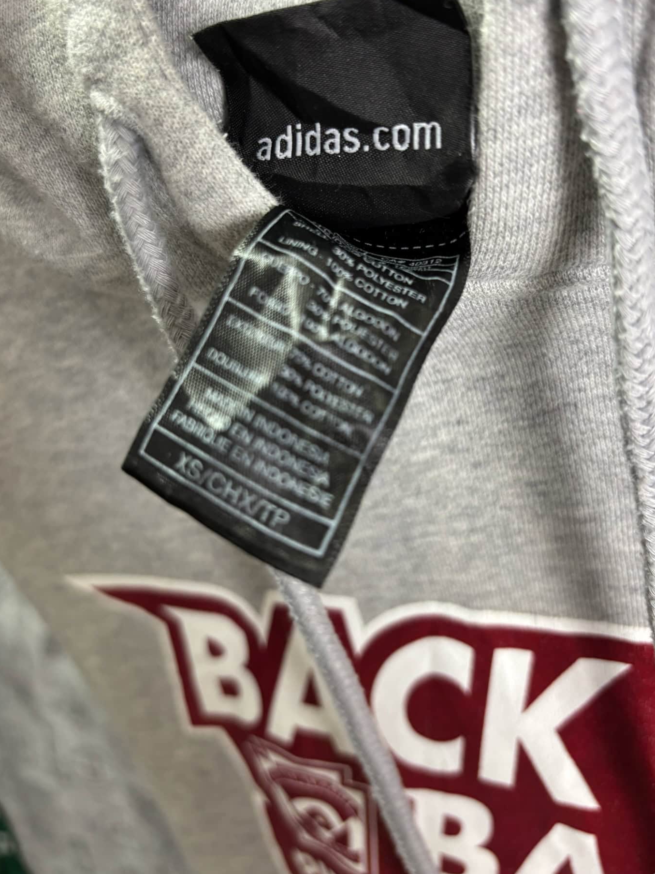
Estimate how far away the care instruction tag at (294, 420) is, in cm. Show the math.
Edges: (461, 240), (294, 578)
Physical span ≈ 6.3 cm
Span in the image = √((461 - 294)² + (578 - 240)²) = 377 px
Focal length ≈ 740 px
Depth = focal length · physical span / span in the image = 740 · 6.3 / 377 = 12.4 cm
